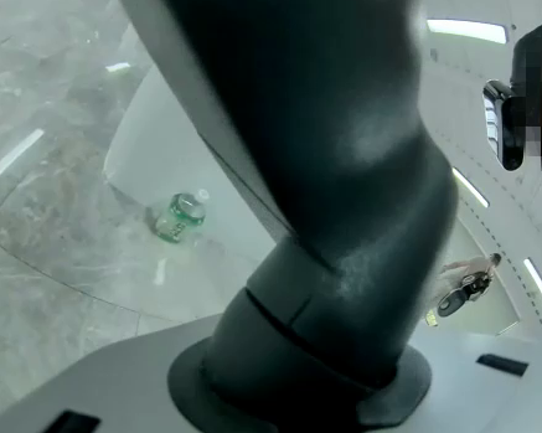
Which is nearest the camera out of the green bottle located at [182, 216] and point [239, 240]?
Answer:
The green bottle located at [182, 216]
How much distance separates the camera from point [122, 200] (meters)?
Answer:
About 0.480 metres
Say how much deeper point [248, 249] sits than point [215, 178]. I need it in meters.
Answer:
About 0.257 metres
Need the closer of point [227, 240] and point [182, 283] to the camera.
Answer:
Point [182, 283]
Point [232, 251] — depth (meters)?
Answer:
About 0.738 metres
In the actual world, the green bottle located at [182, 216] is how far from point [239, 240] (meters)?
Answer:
About 0.263 metres
